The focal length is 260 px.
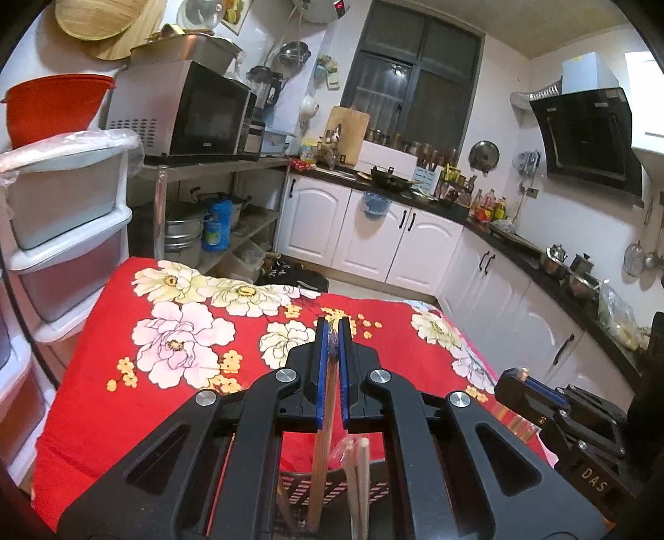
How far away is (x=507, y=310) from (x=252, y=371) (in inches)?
44.51

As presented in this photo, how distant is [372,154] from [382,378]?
2162mm

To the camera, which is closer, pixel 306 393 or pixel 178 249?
pixel 306 393

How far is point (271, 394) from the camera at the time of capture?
0.228 ft

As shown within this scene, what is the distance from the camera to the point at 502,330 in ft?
3.181

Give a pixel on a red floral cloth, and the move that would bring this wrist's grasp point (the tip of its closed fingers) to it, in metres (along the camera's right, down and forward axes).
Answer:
(186, 332), offset (-0.220, 0.068, 0.205)

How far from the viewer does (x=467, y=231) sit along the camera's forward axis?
1.544 metres

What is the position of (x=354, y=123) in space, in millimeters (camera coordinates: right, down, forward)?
(186, -1152, 1866)

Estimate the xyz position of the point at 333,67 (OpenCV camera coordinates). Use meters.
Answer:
(0.017, -1.607, 1.632)

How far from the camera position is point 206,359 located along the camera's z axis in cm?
31.3

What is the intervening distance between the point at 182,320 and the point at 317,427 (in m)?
0.368

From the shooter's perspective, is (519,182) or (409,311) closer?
(409,311)

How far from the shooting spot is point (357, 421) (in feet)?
0.210

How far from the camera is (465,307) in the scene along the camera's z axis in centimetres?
137.4

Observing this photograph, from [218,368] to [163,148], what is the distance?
52.5cm

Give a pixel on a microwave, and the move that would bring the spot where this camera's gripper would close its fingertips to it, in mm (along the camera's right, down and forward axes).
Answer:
(186, 112), offset (-363, -417, 353)

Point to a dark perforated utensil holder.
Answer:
(332, 488)

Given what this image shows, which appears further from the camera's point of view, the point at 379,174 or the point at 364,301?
the point at 379,174

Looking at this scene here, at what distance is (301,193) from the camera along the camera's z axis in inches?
63.95

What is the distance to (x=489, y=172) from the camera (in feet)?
6.143
